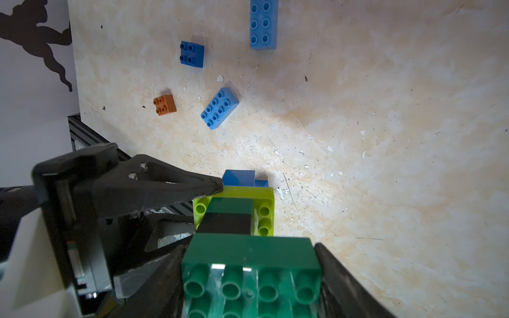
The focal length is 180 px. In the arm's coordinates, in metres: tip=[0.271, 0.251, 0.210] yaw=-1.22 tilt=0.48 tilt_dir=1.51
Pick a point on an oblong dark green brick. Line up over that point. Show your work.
Oblong dark green brick: pixel (251, 275)
Spot straight below the gripper: (249, 255)
Gap right in the image: about 0.007 m
Gap up in the image: about 0.003 m
Image right, in the arm's axes = (cos(yaw), sin(yaw)) = (cos(-1.22), sin(-1.22)) = (0.344, -0.939)
Image up, in the arm's axes = (-sin(yaw), cos(yaw)) = (0.939, 0.344)
Move = gap right * image right + gap up * image up = 0.007 * (0.344, -0.939) + 0.003 * (0.939, 0.344) = (0.005, -0.006) m
New position = tip + move = (0.271, 0.251) + (0.005, -0.006) = (0.276, 0.245) m
Distance to move = sqrt(0.005^2 + (-0.006)^2) = 0.008 m
Lined up to begin with (within 0.02 m)? 0.008 < 0.02, so yes
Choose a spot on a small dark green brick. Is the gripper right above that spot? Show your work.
Small dark green brick: pixel (231, 205)
Spot straight below the gripper: (249, 255)
Gap right in the image: about -0.028 m
Gap up in the image: about 0.006 m
Image right, in the arm's axes = (cos(yaw), sin(yaw)) = (cos(-1.22), sin(-1.22)) = (0.344, -0.939)
Image up, in the arm's axes = (-sin(yaw), cos(yaw)) = (0.939, 0.344)
Move = gap right * image right + gap up * image up = -0.028 * (0.344, -0.939) + 0.006 * (0.939, 0.344) = (-0.004, 0.028) m
New position = tip + move = (0.271, 0.251) + (-0.004, 0.028) = (0.267, 0.279) m
Distance to move = sqrt((-0.004)^2 + 0.028^2) = 0.028 m
Lined up (within 0.02 m)? 0.028 >= 0.02, so no
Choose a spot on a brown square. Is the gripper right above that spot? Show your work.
Brown square: pixel (164, 104)
Spot straight below the gripper: (249, 255)
Gap right in the image: about -0.263 m
Gap up in the image: about 0.065 m
Image right, in the arm's axes = (cos(yaw), sin(yaw)) = (cos(-1.22), sin(-1.22)) = (0.344, -0.939)
Image up, in the arm's axes = (-sin(yaw), cos(yaw)) = (0.939, 0.344)
Move = gap right * image right + gap up * image up = -0.263 * (0.344, -0.939) + 0.065 * (0.939, 0.344) = (-0.029, 0.269) m
New position = tip + move = (0.271, 0.251) + (-0.029, 0.269) = (0.242, 0.520) m
Distance to move = sqrt((-0.029)^2 + 0.269^2) = 0.271 m
Lined up (within 0.02 m)? 0.271 >= 0.02, so no
